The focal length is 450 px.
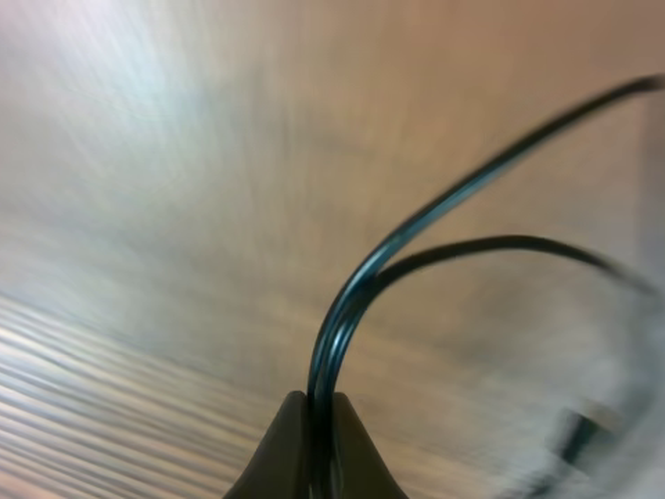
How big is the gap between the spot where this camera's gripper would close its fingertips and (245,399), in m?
0.124

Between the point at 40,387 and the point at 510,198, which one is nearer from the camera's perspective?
the point at 510,198

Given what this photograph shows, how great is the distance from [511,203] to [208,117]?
13.0cm

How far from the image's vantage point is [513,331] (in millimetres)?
192

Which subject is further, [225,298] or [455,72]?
[225,298]

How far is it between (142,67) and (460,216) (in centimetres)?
14.7

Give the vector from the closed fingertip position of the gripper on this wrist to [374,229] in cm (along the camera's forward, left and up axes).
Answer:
(9.5, -2.1, 4.3)

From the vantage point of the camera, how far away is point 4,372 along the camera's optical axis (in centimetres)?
21.5

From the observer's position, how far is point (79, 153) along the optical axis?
193 mm

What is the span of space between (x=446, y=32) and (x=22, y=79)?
0.590 ft

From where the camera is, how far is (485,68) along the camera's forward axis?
17.6cm

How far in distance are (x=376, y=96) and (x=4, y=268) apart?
0.187m

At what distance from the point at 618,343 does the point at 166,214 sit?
20.0 cm

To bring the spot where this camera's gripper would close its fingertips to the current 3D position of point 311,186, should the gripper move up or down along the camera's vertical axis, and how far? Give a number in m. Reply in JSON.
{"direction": "up", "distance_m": 0.061}

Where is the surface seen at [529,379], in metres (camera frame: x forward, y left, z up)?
(0.195, -0.085, -0.056)

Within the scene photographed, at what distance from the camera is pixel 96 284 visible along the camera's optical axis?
203mm

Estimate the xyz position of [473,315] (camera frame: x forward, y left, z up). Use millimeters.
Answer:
(192, -60, -28)

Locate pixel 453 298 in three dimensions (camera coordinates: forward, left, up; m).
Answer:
(0.192, -0.051, -0.021)

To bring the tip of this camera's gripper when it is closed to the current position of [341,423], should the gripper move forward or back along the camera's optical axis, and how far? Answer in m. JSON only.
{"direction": "back", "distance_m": 0.019}

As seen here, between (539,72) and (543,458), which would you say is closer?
(539,72)

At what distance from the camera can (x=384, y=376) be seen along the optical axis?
0.200 meters

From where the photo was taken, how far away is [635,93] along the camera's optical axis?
0.173 meters

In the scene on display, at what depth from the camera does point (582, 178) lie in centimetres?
18.0

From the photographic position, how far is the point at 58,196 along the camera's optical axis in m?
0.197

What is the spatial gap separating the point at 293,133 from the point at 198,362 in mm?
112
